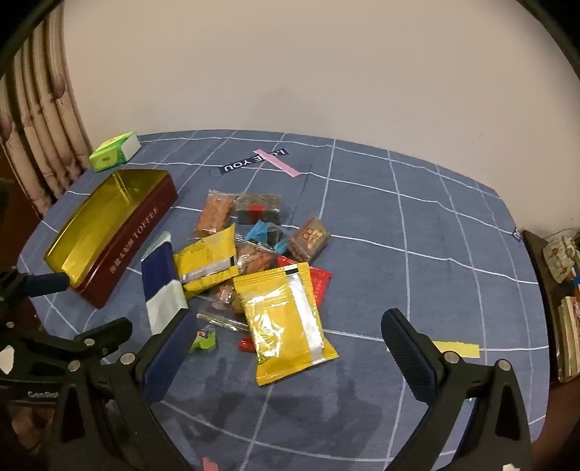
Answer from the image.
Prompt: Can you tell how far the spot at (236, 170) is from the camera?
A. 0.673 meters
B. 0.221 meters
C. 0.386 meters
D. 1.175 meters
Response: C

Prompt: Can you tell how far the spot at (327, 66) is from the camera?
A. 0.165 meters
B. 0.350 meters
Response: B

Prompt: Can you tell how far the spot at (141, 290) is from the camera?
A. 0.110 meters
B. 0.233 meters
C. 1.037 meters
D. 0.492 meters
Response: B

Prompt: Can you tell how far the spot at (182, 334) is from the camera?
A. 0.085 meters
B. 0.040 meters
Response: A

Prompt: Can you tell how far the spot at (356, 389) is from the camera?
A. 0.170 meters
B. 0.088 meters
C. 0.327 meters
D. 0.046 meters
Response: A

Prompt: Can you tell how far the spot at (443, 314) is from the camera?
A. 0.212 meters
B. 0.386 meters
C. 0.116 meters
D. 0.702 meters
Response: A

